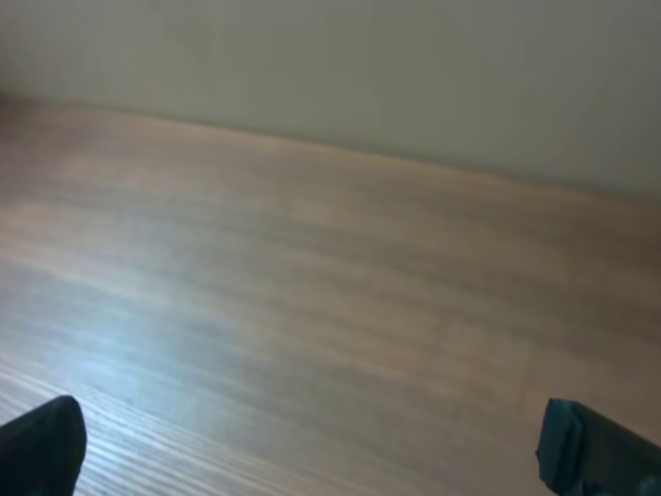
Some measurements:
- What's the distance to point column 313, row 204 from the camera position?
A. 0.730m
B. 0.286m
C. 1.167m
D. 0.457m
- A
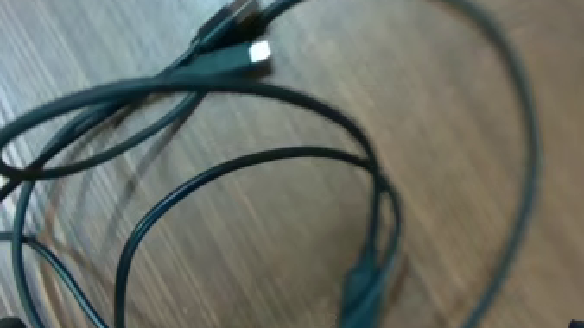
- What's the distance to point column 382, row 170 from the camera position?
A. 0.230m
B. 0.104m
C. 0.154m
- A
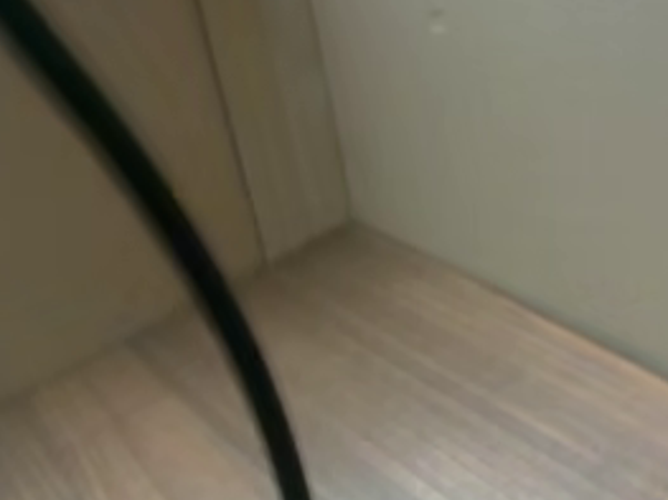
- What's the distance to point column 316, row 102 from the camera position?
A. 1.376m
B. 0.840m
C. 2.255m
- B
